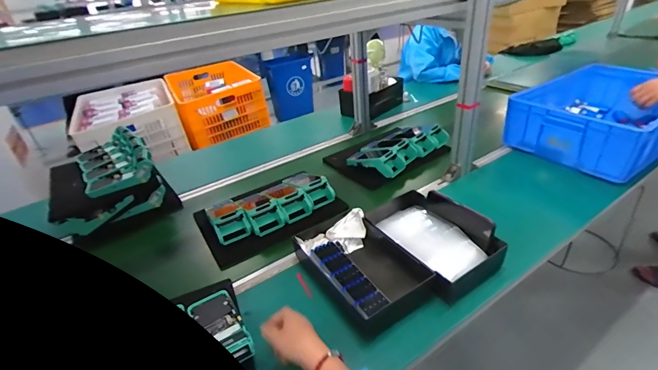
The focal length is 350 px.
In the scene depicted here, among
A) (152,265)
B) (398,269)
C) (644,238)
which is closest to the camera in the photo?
(398,269)

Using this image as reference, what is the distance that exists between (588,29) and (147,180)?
257.7 cm

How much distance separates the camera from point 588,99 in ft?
4.108

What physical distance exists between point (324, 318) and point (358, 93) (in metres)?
0.833

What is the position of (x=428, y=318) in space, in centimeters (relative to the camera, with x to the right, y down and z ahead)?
(17.1, 22.9, 59.2)

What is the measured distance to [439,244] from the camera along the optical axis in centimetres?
70.3

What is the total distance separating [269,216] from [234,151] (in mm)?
579

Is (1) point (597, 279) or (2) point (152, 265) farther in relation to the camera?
(1) point (597, 279)

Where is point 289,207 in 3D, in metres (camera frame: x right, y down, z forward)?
(-0.097, 0.056, 0.860)

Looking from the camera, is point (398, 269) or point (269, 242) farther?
point (269, 242)

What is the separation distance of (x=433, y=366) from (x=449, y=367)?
0.061 metres

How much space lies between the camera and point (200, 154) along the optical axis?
1.276 m

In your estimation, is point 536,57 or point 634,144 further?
point 536,57

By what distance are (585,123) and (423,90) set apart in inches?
36.54

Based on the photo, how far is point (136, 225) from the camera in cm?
89.0

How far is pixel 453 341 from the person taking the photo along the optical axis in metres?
1.395

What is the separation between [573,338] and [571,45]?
175.4 centimetres

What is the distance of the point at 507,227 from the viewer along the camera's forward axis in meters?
0.801

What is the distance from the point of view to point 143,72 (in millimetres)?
480

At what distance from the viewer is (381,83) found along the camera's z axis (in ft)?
4.539

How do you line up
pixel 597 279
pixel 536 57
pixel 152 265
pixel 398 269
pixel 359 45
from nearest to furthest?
pixel 398 269 → pixel 152 265 → pixel 359 45 → pixel 597 279 → pixel 536 57

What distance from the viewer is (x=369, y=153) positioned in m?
1.110

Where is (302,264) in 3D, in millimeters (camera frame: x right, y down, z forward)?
(-55, 167, 725)
